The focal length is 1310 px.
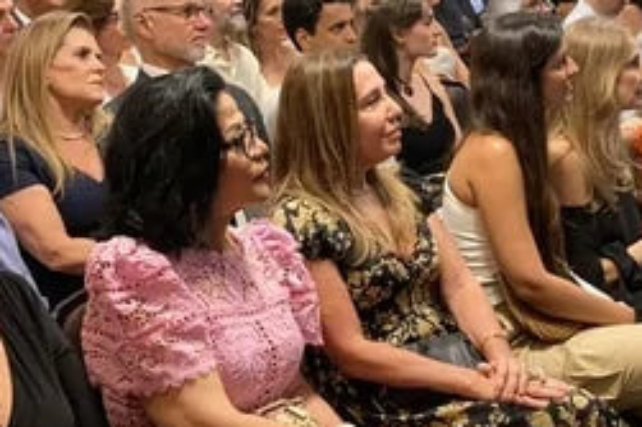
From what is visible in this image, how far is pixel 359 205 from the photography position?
249cm

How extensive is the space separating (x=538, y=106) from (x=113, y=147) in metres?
1.06

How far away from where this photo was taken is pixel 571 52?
302 centimetres

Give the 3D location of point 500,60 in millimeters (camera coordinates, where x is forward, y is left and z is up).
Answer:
(2802, -386, 330)

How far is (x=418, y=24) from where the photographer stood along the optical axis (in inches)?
154

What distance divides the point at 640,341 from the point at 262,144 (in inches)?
36.1

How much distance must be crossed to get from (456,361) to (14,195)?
3.36 feet

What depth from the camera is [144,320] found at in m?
1.91

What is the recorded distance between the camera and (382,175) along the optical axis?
260 cm

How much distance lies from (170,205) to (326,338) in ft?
1.58

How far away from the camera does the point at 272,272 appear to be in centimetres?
219

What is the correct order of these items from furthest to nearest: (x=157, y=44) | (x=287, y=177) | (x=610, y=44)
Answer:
(x=157, y=44) → (x=610, y=44) → (x=287, y=177)

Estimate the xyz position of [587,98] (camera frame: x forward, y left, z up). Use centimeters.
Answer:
(297, -61, 26)

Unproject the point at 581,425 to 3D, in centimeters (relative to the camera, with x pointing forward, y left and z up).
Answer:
(224, -45, -37)

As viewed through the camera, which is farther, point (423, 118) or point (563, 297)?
point (423, 118)

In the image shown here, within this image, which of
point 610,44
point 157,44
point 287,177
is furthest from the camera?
point 157,44

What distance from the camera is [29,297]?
195 cm

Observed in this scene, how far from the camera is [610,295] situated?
9.58 ft

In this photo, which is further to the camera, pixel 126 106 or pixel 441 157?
pixel 441 157

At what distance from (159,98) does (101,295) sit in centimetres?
33

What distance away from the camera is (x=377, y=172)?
2584 millimetres

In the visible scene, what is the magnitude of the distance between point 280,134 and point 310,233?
25 cm
